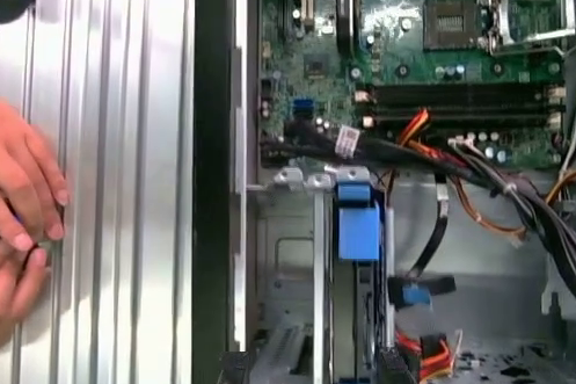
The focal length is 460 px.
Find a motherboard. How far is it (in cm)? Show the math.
Pixel: (401, 11)
Opposite edges: (262, 37), (561, 37)
Size in pixels = 561 - 262 = 299 px
Physical size ~ 23.5 cm
Distance = focal length * physical size / size in pixels = 460 * 23.5 / 299 = 36.2 cm
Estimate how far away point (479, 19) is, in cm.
37.1
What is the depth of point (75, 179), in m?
0.429
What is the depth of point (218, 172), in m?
0.235
